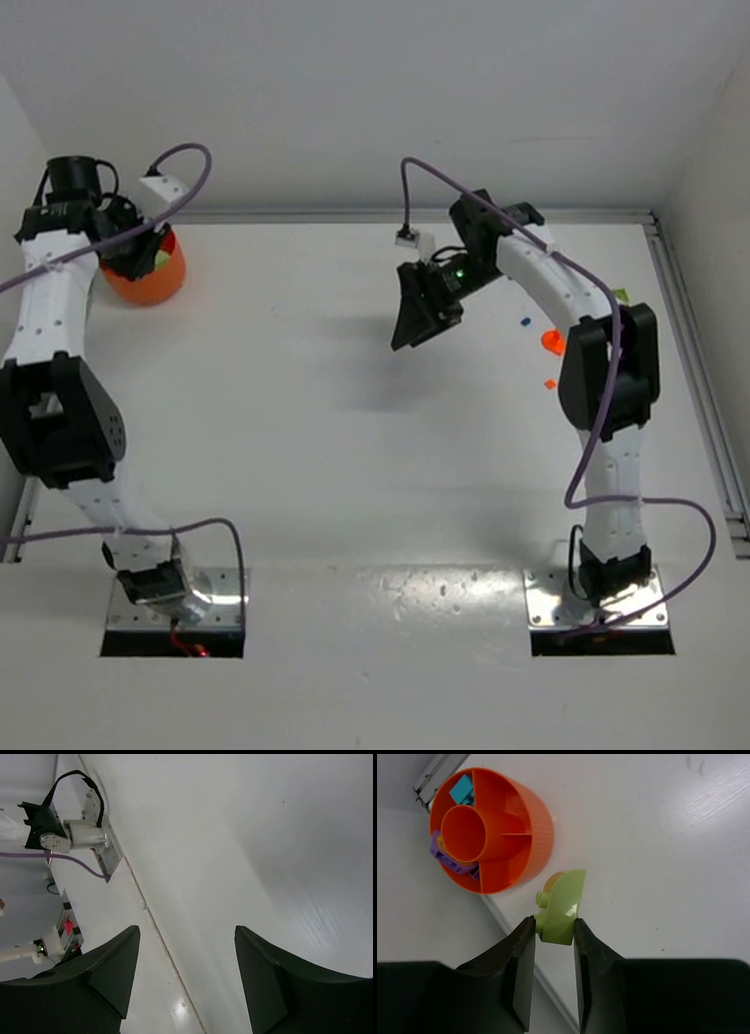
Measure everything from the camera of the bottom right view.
camera to the spot at (392,934) distance pls
Answer:
12.9 inches
What distance is the teal brick at (462,790) from the camera at?
Answer:
10.6 inches
I want to know how far the yellow-green lego at (562,905) is from the camera.
Answer:
5.4 inches
